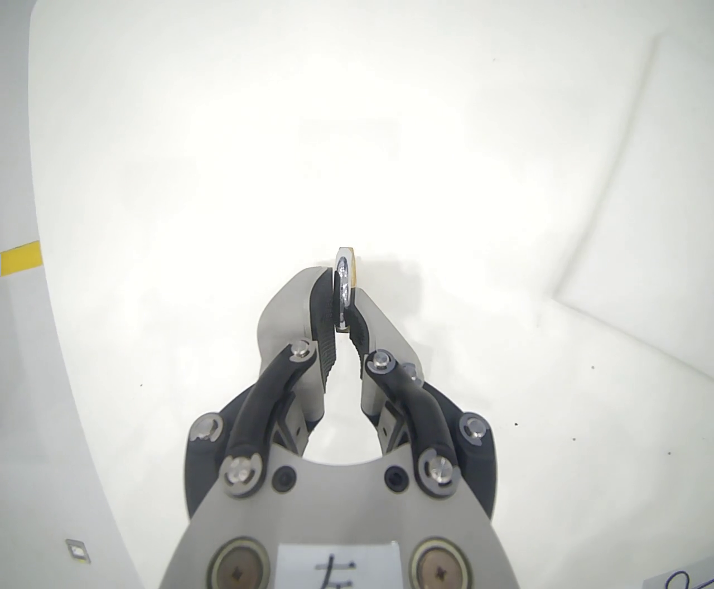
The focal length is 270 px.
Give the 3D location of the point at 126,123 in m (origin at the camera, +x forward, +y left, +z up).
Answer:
(0.189, 0.168, 0.131)

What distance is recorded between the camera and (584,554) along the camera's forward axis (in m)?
0.192

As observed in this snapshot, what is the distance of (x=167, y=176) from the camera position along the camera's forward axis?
0.191 meters

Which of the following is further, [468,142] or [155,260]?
[155,260]

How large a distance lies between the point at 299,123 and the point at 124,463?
321 millimetres

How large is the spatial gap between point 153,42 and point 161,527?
16.21 inches

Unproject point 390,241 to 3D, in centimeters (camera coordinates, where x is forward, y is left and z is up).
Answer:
(18.2, -3.0, 3.7)

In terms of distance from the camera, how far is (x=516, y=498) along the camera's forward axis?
193 mm

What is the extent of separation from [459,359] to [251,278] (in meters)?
0.159

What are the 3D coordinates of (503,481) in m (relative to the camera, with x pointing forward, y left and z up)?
(0.192, -0.118, -0.140)

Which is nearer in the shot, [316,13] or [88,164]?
[316,13]

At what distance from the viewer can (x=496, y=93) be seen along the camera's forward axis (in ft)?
0.544

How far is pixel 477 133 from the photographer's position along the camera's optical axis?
6.68 inches

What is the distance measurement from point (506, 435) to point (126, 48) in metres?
0.410

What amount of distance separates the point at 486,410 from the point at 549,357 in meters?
0.057

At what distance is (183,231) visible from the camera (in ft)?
0.638

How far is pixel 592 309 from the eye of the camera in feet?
0.568

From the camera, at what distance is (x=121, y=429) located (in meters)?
0.221

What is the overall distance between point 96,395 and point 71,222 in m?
0.148

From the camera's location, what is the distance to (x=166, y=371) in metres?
0.209

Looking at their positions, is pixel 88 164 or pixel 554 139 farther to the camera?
pixel 88 164
